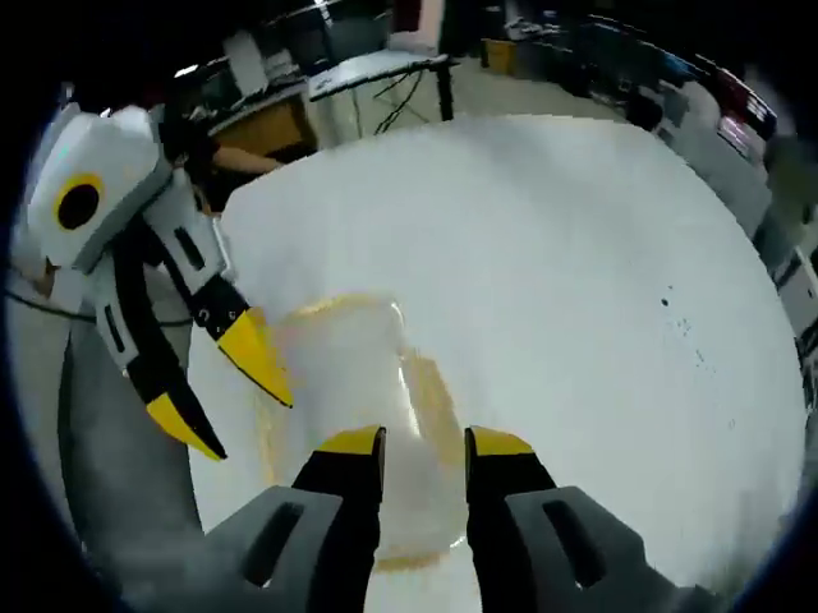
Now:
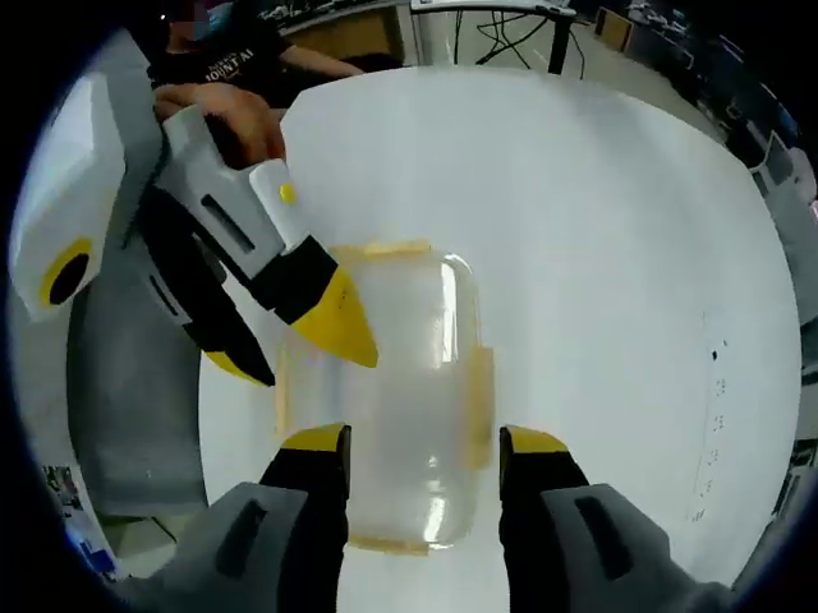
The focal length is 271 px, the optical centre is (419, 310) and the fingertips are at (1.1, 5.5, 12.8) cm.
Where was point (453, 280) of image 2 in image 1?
[389, 324]
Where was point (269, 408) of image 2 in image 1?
[257, 474]
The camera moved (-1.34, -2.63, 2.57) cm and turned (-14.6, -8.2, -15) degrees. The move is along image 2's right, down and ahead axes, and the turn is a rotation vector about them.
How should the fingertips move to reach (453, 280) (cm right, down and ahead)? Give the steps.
Same point in image 1: (389, 324)
Lens distortion: small
With the camera's turn undone = (389, 324) rotated by (14.6, 8.2, 15) degrees = (434, 252)
Parallax in y = 252 - 280 = -28 px
Pixels from centre = 252 - 310 = -58 px
Depth = (focal length * move down - pixels from centre * move ahead) / parallax = (271 * (-2.63) - (-58) * 2.57) / (-28) = (-712.73 - (-149.06)) / (-28) = -563.67 / (-28) = 20.1 cm
Right of the camera = (x - centre x) * depth / focal length = (453 - 419) * 20.1 / 271 = 2.5 cm
Down from the camera = (y - centre y) * depth / focal length = (280 - 310) * 20.1 / 271 = -2.2 cm
From the fingertips = (right, down, depth) - fingertips = (2.5, -2.2, 20.1) - (1.1, 5.5, 12.8) = (1.4, -7.7, 7.3) cm
Between the fingers? no
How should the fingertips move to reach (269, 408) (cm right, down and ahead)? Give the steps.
Same point in image 1: (257, 474)
Lens distortion: too large to triangulate
Depth by eye: about 19.9 cm
Right of the camera: about -13.1 cm
Down from the camera: about 8.5 cm
From the fingertips = (right, down, depth) - fingertips = (-13.1, 8.5, 19.9) - (1.1, 5.5, 12.8) = (-14.2, 3.0, 7.1) cm
Between the fingers? no
